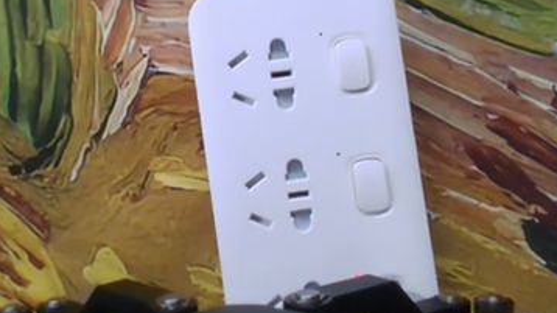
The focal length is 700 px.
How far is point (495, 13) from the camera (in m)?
0.272
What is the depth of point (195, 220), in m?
0.261
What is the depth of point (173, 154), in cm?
26.3
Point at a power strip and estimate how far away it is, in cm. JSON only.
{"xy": [297, 56], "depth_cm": 23.8}
